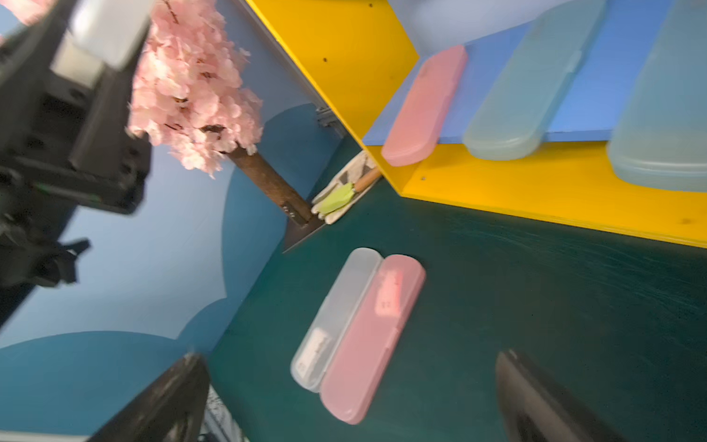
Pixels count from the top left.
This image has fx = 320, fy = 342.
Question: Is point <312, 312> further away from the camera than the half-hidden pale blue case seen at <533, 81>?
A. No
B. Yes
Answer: B. Yes

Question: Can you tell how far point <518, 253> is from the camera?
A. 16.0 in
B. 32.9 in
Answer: A. 16.0 in

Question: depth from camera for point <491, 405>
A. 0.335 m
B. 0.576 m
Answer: A. 0.335 m

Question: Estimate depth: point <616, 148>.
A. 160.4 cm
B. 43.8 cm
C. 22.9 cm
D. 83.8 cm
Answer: C. 22.9 cm

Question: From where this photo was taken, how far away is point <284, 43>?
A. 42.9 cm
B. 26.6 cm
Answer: A. 42.9 cm

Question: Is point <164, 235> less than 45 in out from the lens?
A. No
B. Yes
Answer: B. Yes

